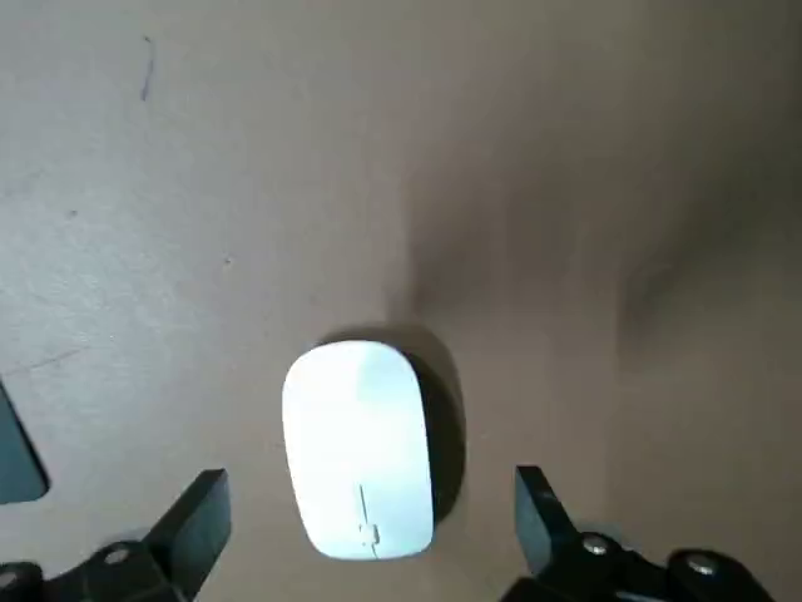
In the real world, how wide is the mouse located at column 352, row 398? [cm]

Roughly 6cm.

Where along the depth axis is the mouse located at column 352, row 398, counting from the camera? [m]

About 0.20m from the camera.

